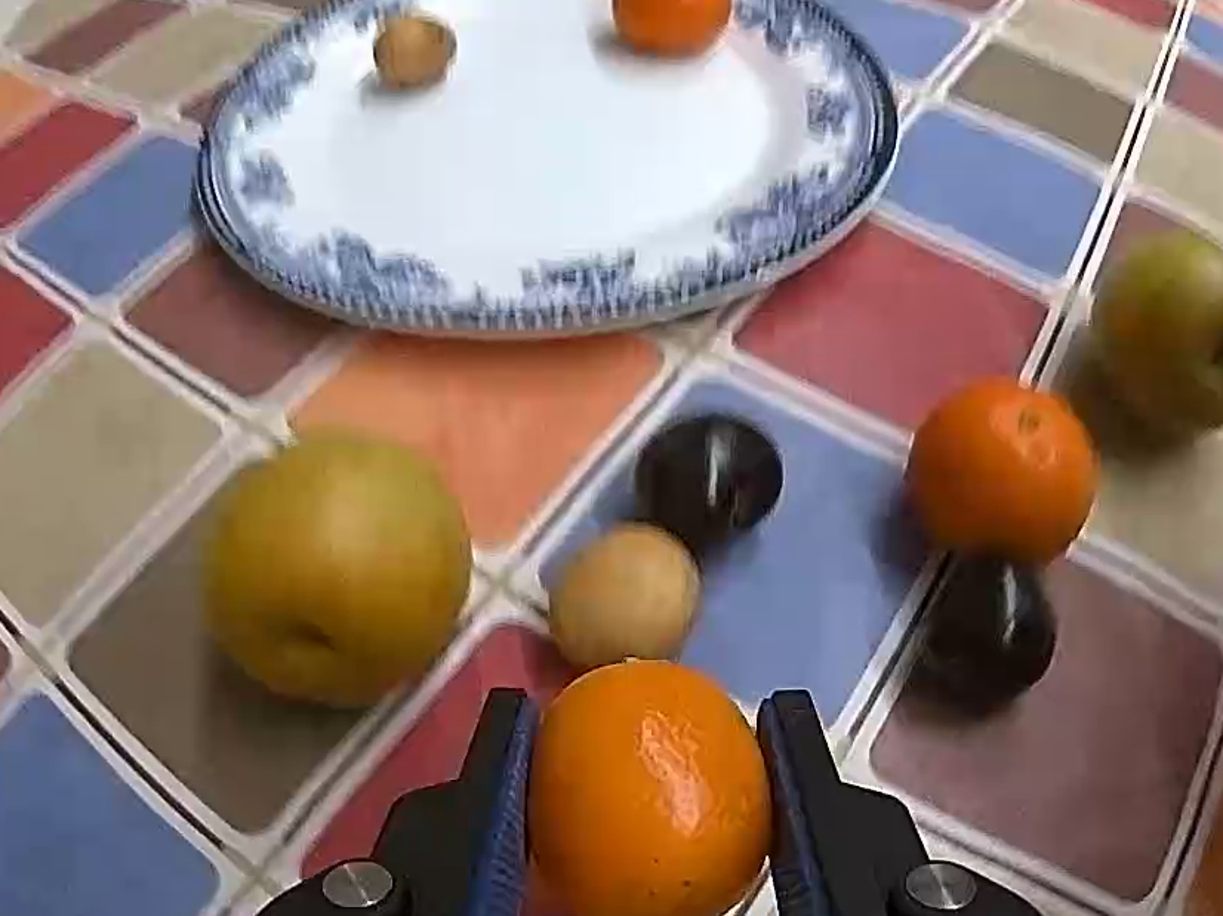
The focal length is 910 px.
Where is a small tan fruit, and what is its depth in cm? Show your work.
Location: (628, 592)
Endpoints: (551, 605), (699, 583)
Apparent size = sqrt((699 - 551)^2 + (605 - 583)^2) = 150 px
Real size ≈ 2.7 cm
Distance from the camera = focal length * real size / apparent size = 910 * 2.7 / 150 = 16.4 cm
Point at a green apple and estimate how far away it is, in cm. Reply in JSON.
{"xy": [1188, 339], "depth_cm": 18.1}
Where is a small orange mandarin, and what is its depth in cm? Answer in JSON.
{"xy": [644, 792], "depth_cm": 9.7}
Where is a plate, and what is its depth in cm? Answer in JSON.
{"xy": [563, 185], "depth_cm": 25.0}
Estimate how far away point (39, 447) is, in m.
0.202
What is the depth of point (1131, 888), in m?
0.149
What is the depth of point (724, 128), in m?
0.268
